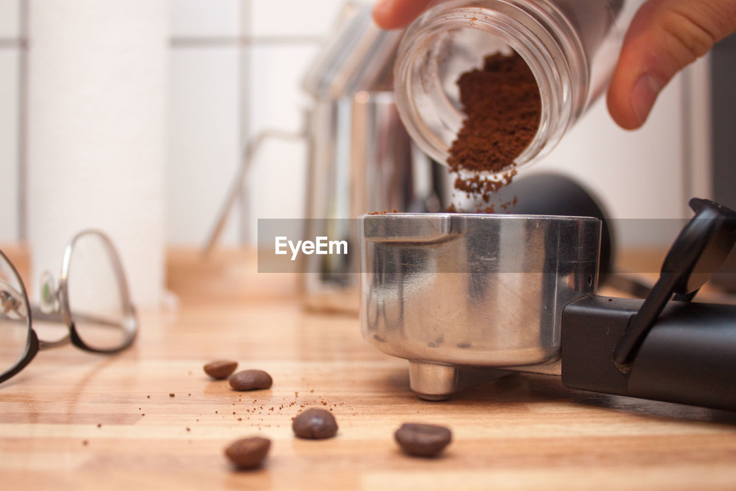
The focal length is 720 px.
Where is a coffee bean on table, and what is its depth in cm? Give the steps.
Pixel: (422, 438)
Endpoints: (394, 436), (451, 439)
Apparent span = √((451 − 394)² + (439 − 436)²) = 57 px
Real span ≈ 1.2 cm
Distance from the camera = focal length × real span / apparent span = 720 × 1.2 / 57 = 15.2 cm
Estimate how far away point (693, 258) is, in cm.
15.4
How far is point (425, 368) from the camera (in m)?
0.172
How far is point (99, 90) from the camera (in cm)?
31.1
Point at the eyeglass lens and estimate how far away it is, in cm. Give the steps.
Pixel: (96, 294)
Endpoints: (86, 233), (108, 349)
Apparent span = √((108 − 86)² + (349 − 233)²) = 118 px
Real span ≈ 4.0 cm
Distance from the camera = focal length × real span / apparent span = 720 × 4.0 / 118 = 24.4 cm
